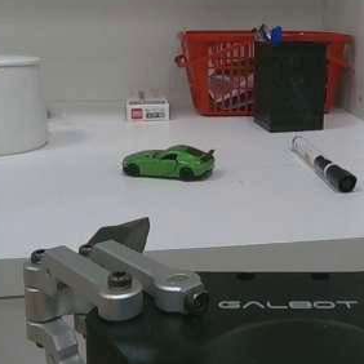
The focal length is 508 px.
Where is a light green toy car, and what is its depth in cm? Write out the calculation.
Location: (168, 166)
Opposite edges: (122, 163), (214, 163)
Apparent span = 214 - 122 = 92 px
Real span: about 8.2 cm
Distance = focal length * real span / apparent span = 508 * 8.2 / 92 = 45.3 cm
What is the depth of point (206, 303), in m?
0.121
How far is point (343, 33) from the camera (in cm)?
78.0
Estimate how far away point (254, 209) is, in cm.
37.5
